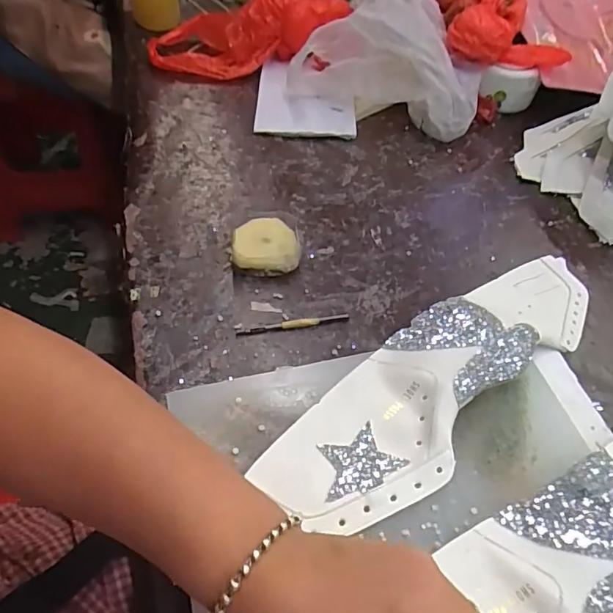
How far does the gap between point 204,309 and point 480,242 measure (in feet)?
0.975

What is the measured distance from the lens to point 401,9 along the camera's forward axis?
66.1cm

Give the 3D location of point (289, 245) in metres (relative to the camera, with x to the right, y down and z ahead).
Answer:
(-0.016, -0.058, 0.479)

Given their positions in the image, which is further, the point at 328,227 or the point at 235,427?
the point at 328,227

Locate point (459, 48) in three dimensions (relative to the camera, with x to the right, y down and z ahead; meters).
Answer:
(0.197, -0.333, 0.654)

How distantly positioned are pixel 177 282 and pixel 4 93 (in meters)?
1.078

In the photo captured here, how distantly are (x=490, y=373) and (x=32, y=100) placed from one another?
4.127 ft

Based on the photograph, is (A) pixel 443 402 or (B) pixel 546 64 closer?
(A) pixel 443 402

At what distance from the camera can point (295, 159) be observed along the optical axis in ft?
1.987

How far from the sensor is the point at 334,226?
532mm

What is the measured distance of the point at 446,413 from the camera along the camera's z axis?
0.333 metres

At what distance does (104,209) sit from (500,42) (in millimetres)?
1174

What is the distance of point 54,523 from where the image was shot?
1.547 ft

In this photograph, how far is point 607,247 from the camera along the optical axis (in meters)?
0.547

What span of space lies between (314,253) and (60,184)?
1.231m

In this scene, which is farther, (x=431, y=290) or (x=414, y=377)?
(x=431, y=290)

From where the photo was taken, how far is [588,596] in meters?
0.266

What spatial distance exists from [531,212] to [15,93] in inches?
46.93

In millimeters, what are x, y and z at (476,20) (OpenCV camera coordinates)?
(209, -351, 624)

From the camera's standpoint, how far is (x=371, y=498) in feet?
1.007

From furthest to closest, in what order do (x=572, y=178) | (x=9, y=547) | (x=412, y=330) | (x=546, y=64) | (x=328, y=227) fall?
(x=546, y=64) → (x=572, y=178) → (x=328, y=227) → (x=9, y=547) → (x=412, y=330)

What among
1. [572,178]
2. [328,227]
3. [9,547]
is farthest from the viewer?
[572,178]

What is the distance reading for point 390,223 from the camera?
0.541m
